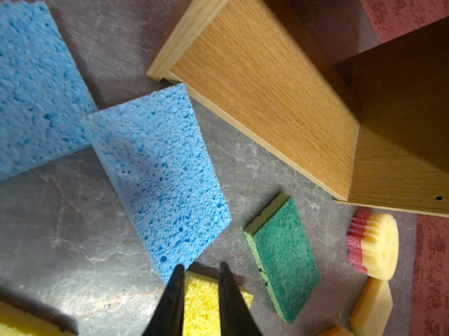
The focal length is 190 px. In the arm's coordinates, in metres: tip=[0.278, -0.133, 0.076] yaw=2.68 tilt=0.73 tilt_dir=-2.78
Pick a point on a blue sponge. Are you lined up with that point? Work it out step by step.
Blue sponge: at (10, 99)
Spot straight below the gripper: (163, 245)
Error right in the image: about -0.082 m
Error up in the image: about 0.082 m
Image right, in the arm's axes = (cos(yaw), sin(yaw)) = (cos(2.68), sin(2.68)) = (-0.895, 0.445)
Image up, in the arm's axes = (-sin(yaw), cos(yaw)) = (-0.445, -0.895)
Move = error right * image right + error up * image up = -0.082 * (-0.895, 0.445) + 0.082 * (-0.445, -0.895) = (0.037, -0.110) m
New position = tip + move = (0.278, -0.133) + (0.037, -0.110) = (0.315, -0.243) m
Distance to move = sqrt(0.037^2 + (-0.110)^2) = 0.116 m
Lined up (within 0.02 m)? 0.116 >= 0.02, so no
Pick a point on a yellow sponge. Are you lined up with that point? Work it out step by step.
Yellow sponge: at (201, 323)
Spot straight below the gripper: (163, 245)
Error right in the image: about 0.034 m
Error up in the image: about -0.067 m
Image right, in the arm's axes = (cos(yaw), sin(yaw)) = (cos(2.68), sin(2.68)) = (-0.895, 0.445)
Image up, in the arm's axes = (-sin(yaw), cos(yaw)) = (-0.445, -0.895)
Move = error right * image right + error up * image up = 0.034 * (-0.895, 0.445) + (-0.067) * (-0.445, -0.895) = (-0.001, 0.075) m
New position = tip + move = (0.278, -0.133) + (-0.001, 0.075) = (0.277, -0.058) m
Distance to move = sqrt((-0.001)^2 + 0.075^2) = 0.075 m
Lined up (within 0.02 m)? 0.075 >= 0.02, so no
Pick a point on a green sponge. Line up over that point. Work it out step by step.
Green sponge: at (275, 233)
Spot straight below the gripper: (163, 245)
Error right in the image: about 0.123 m
Error up in the image: about -0.012 m, ignoring height (the point only appears above the landing spot because of the viewpoint)
Image right, in the arm's axes = (cos(yaw), sin(yaw)) = (cos(2.68), sin(2.68)) = (-0.895, 0.445)
Image up, in the arm's axes = (-sin(yaw), cos(yaw)) = (-0.445, -0.895)
Move = error right * image right + error up * image up = 0.123 * (-0.895, 0.445) + (-0.012) * (-0.445, -0.895) = (-0.105, 0.065) m
New position = tip + move = (0.278, -0.133) + (-0.105, 0.065) = (0.173, -0.068) m
Distance to move = sqrt((-0.105)^2 + 0.065^2) = 0.123 m
Lined up to begin with (within 0.02 m)? 0.123 >= 0.02, so no
